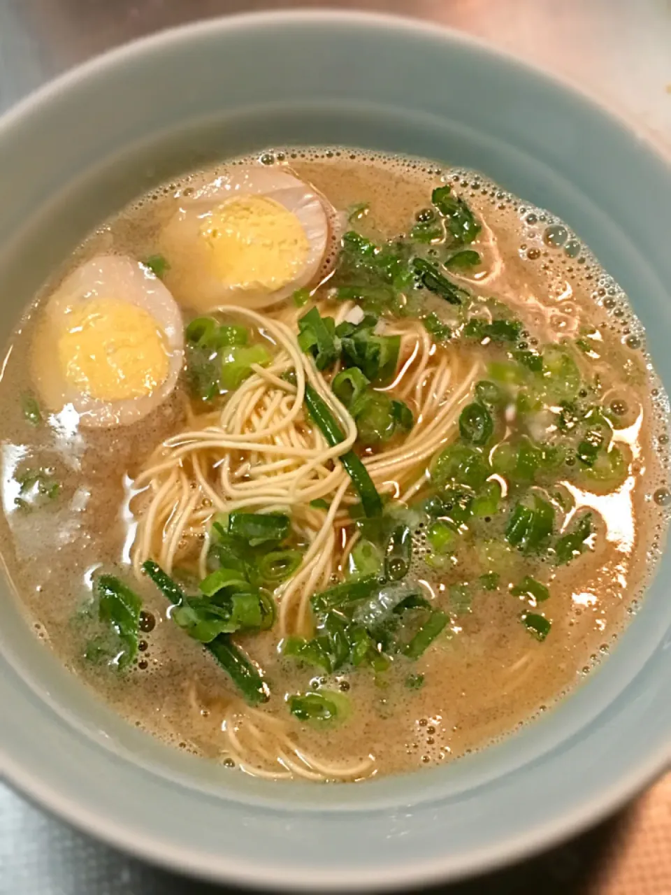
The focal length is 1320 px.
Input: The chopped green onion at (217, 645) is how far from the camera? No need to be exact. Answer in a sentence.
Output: Its depth is about 13 inches.
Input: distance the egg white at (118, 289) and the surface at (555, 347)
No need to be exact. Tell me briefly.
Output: Approximately 5 inches.
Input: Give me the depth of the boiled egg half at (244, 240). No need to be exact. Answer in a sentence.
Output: The boiled egg half at (244, 240) sits about 15 inches away.
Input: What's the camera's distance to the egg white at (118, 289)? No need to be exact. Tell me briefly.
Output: About 15 inches from the camera.
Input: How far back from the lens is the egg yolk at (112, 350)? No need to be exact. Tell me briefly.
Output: 14 inches.
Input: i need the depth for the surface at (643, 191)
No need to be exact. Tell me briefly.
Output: Approximately 13 inches.
